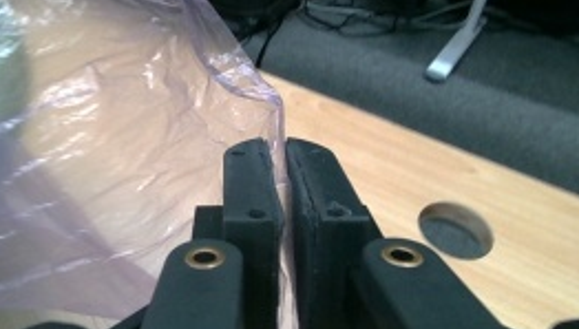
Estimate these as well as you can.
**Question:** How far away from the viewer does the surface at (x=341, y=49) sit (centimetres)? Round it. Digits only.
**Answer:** 172

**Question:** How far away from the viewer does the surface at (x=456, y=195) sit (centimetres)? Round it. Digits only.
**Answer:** 37

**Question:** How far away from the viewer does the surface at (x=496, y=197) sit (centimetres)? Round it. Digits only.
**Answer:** 38

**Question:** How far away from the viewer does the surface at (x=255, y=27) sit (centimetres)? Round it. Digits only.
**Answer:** 171

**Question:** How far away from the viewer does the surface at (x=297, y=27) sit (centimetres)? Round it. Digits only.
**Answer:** 181

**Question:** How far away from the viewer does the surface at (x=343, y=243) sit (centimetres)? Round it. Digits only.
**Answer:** 8

